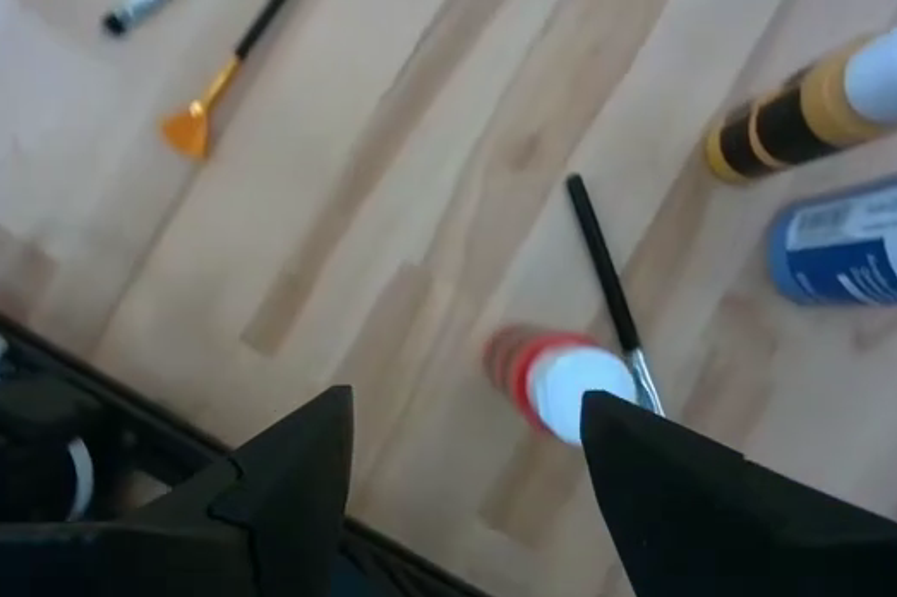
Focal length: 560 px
**Question:** A scanner reads this picture one horizontal line at a time, beginning with the top line. Which of the yellow-and-black bottle located at x=818, y=103 or the blue bottle located at x=877, y=258 does it reach first?
**Answer:** the yellow-and-black bottle

**Question:** If you stood in front of the camera, facing it, which way, right or left, would you turn your head to look straight at the yellow-and-black bottle located at x=818, y=103?
**Answer:** left

**Question:** Judging by the camera image, is 'the gripper is not to the left of the yellow-and-black bottle located at x=818, y=103' true or false?
**Answer:** false

**Question:** In standard image coordinates, where y grows downward, which of the blue bottle located at x=877, y=258 or the yellow-and-black bottle located at x=818, y=103 has the smaller y value?
**Answer:** the yellow-and-black bottle

